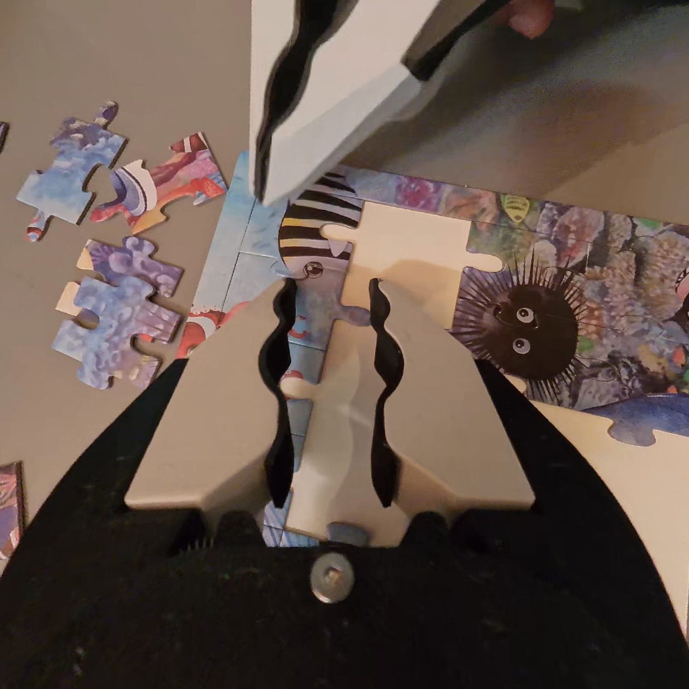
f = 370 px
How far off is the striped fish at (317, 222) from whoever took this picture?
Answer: About 6.2 inches
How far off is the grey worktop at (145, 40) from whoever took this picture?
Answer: About 6.9 inches
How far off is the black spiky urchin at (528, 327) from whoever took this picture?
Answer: About 5.8 inches
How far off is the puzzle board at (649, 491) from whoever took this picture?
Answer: About 5.5 inches
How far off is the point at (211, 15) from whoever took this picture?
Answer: About 6.9 inches
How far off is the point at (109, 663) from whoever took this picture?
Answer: About 1.7 inches
